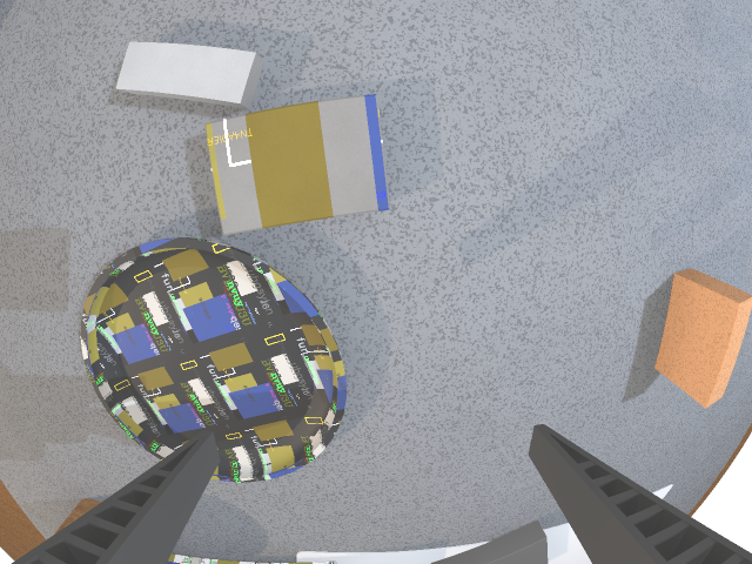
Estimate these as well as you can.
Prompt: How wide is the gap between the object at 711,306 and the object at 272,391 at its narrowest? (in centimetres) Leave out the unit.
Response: 23.1

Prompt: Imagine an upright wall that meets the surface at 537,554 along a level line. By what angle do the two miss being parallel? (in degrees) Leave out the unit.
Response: 90

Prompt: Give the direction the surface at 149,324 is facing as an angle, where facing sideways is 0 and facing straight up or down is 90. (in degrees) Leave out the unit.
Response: 90

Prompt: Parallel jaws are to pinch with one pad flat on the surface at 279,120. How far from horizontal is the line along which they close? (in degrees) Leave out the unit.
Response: 90

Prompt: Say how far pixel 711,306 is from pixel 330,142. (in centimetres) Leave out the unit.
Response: 24.4

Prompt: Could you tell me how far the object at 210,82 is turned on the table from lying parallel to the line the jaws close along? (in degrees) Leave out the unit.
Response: 17

